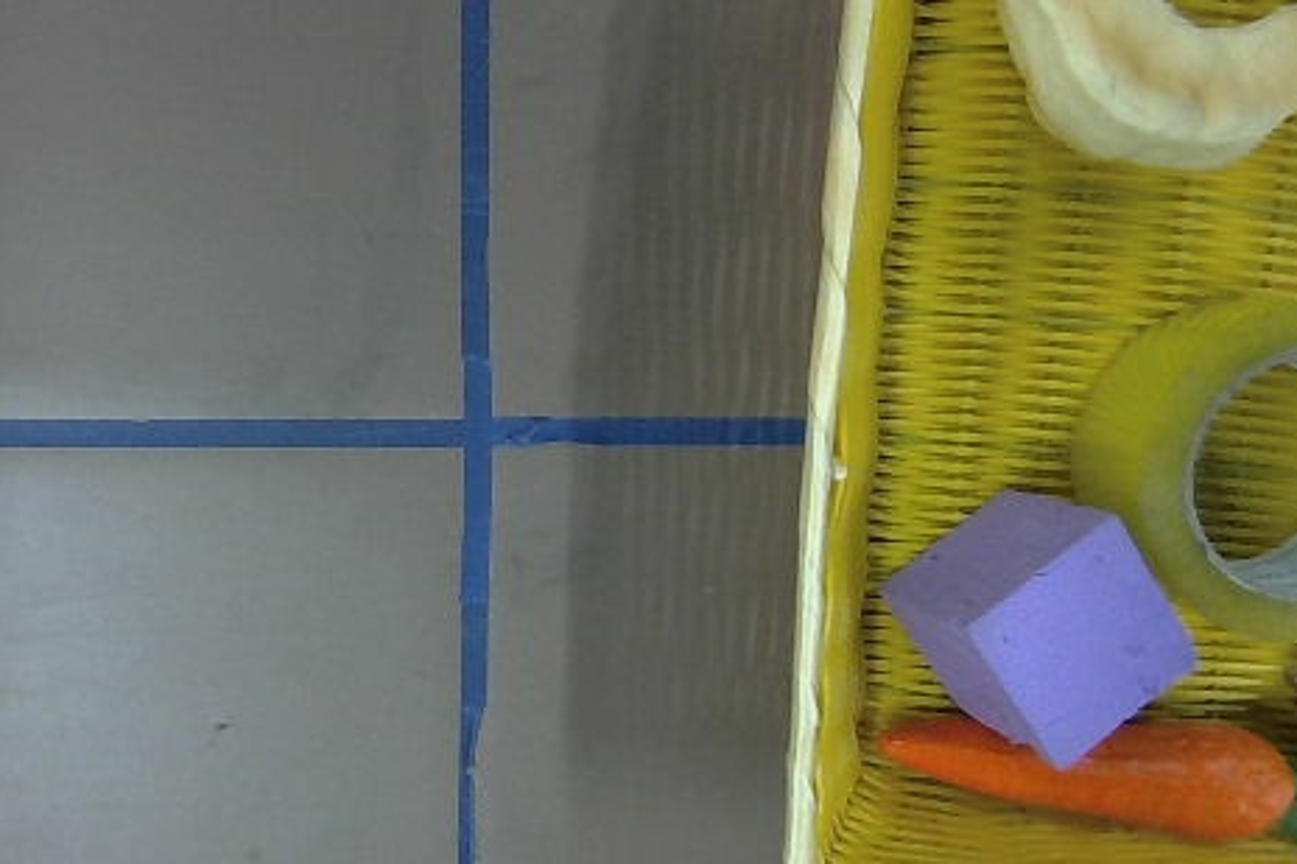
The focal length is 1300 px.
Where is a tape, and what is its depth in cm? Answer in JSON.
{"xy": [1155, 401], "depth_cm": 41.5}
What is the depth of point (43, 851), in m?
0.49
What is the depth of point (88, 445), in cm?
46.0
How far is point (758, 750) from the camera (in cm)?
48.4
